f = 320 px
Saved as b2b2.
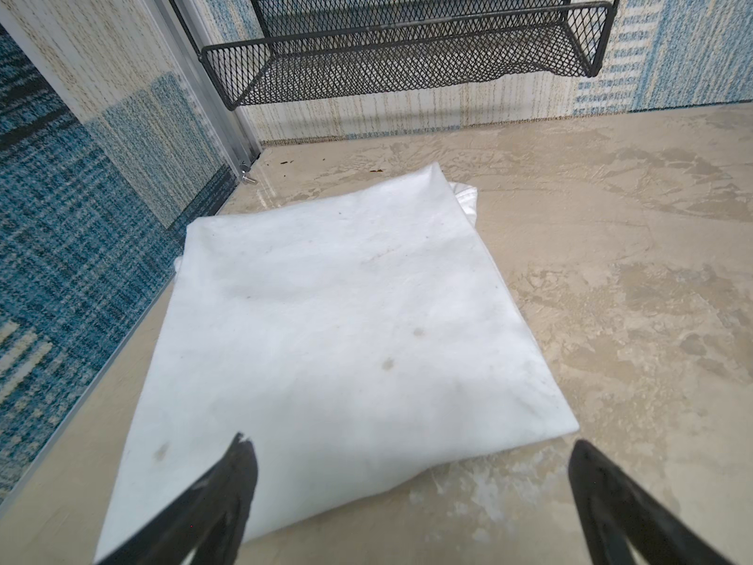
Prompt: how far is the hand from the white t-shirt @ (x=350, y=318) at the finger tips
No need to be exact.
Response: 10 cm

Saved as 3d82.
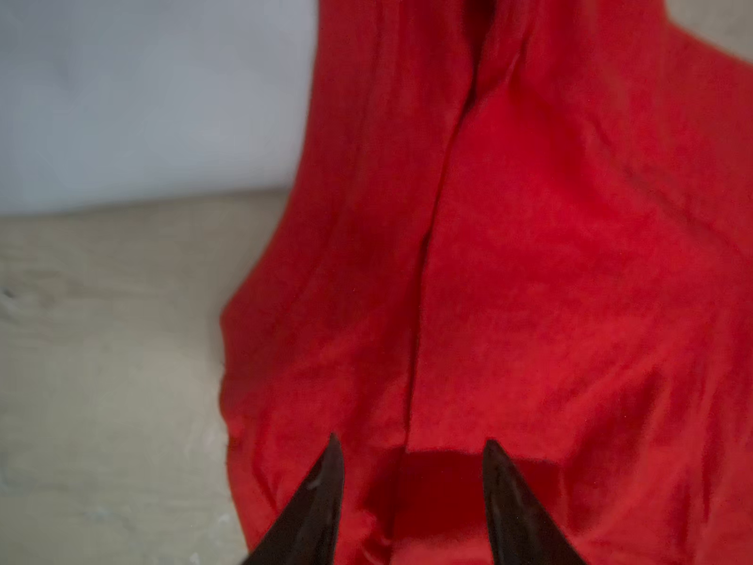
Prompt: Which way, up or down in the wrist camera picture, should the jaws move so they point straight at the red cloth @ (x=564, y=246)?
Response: up

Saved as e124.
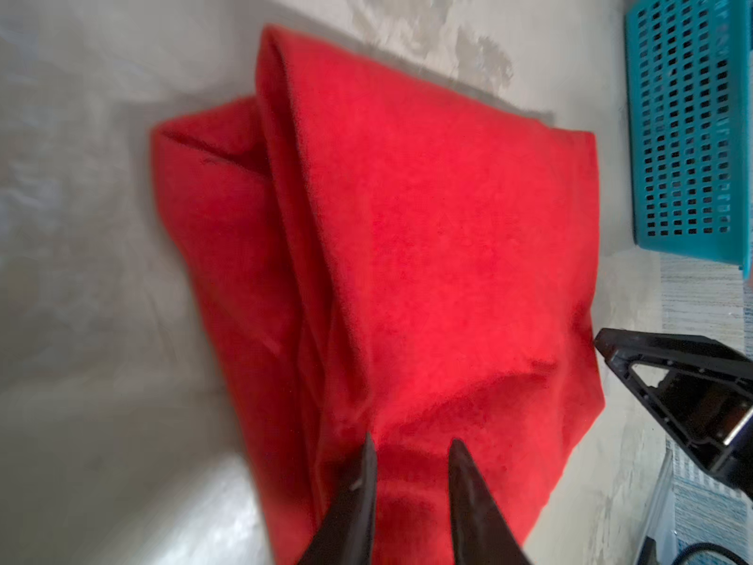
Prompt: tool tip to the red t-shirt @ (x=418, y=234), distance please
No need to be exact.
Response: 7 cm

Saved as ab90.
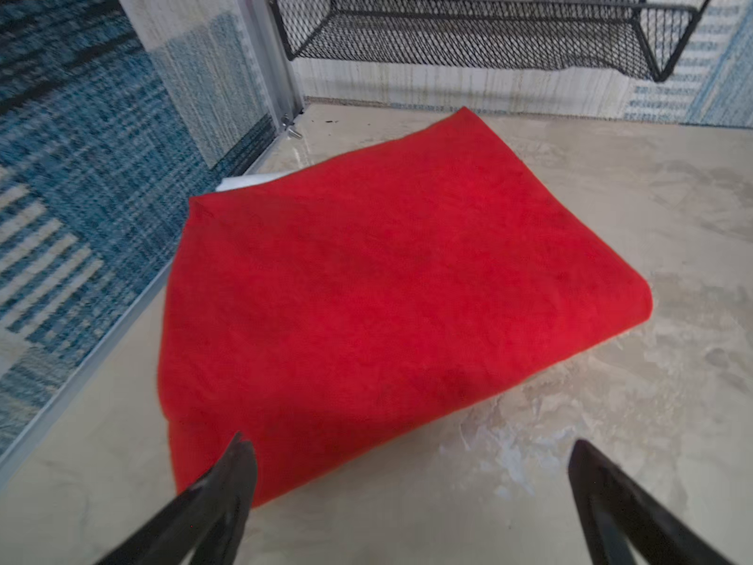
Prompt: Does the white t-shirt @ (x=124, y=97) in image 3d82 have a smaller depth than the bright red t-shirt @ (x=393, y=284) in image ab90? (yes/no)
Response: yes

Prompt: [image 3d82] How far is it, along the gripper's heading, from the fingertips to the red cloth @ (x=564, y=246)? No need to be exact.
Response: 7 cm

